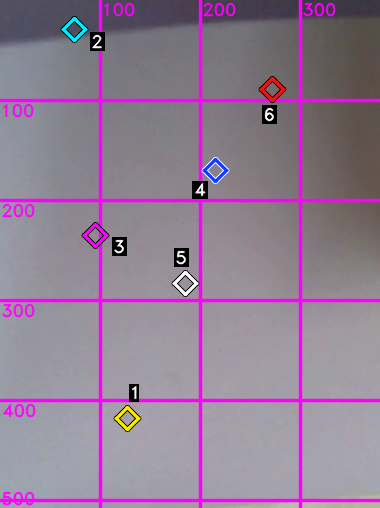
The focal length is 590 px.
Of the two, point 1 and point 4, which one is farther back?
Point 1

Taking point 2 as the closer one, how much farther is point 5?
About 0.021m

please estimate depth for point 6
About 0.070m

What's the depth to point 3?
About 0.078m

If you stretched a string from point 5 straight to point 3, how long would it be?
About 0.015m

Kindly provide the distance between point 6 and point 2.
About 0.023m

